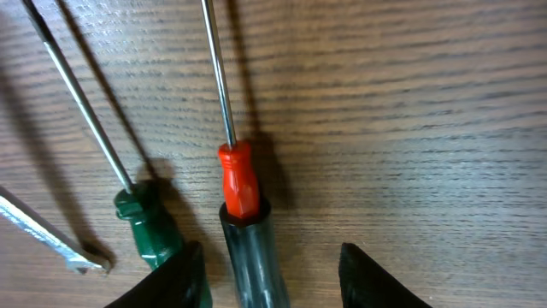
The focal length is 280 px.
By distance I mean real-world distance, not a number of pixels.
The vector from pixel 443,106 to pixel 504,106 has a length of 1.7 centimeters.
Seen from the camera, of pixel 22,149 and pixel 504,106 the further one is pixel 22,149.
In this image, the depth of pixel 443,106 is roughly 8.1 centimeters.
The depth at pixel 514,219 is 9.8 centimeters.
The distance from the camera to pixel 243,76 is 8.3 centimeters.
